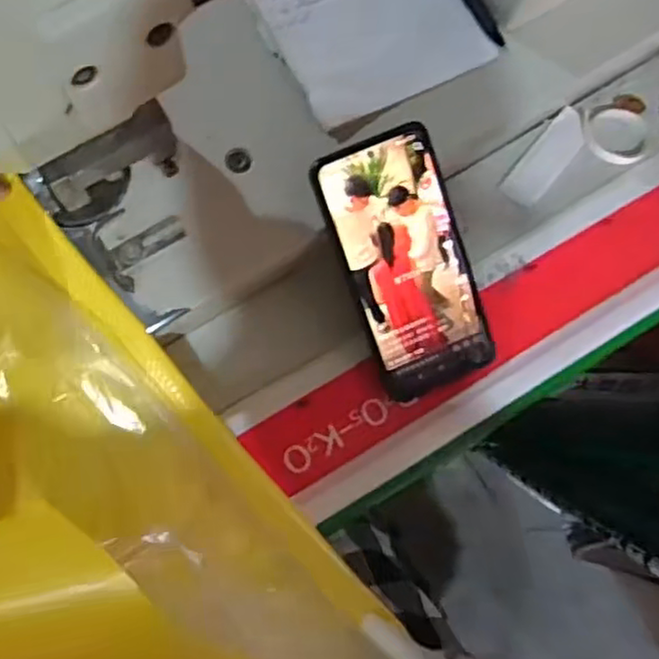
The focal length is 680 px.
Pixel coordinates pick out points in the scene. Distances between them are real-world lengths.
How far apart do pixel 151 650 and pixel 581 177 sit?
428 millimetres

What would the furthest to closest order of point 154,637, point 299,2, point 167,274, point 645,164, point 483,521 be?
point 483,521
point 645,164
point 299,2
point 167,274
point 154,637

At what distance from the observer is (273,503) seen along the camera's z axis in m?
0.434

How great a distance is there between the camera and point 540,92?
0.500 m

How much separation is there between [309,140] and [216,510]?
0.243 meters

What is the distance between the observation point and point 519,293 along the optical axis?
49.4 centimetres

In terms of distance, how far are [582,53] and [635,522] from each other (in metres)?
0.618

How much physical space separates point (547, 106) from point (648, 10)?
9.2cm

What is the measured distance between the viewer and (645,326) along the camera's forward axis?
0.523 meters

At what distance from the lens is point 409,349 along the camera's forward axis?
1.485ft

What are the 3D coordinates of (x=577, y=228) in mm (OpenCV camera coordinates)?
(171, -72, 510)

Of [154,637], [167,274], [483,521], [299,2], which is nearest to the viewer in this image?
[154,637]

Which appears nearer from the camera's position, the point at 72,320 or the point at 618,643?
the point at 72,320

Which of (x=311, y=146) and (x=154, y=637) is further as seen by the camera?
(x=311, y=146)

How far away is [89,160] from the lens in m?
0.343

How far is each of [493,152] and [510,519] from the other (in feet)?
2.613

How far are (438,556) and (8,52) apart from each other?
1.088m

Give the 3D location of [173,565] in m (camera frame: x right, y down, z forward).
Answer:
(-0.089, 0.131, 0.371)

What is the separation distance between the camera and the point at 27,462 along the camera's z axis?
1.304 ft

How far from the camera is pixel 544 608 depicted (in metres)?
1.137

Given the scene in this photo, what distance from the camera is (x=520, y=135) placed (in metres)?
0.511

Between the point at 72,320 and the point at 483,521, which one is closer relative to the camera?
the point at 72,320

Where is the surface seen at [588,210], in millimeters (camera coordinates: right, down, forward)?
(180, -86, 515)
